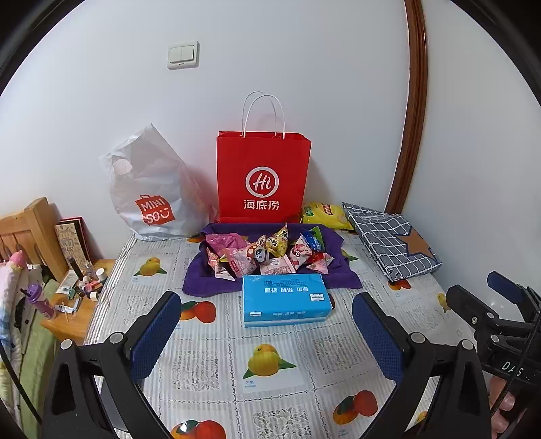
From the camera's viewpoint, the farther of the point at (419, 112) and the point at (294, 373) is the point at (419, 112).
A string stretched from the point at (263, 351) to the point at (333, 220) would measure 0.450 meters.
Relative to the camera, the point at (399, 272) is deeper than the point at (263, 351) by 0.136 meters.
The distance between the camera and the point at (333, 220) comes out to 0.625 meters.
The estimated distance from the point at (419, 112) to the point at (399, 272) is 0.595 meters.
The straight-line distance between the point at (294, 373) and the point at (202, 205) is 0.452 meters.
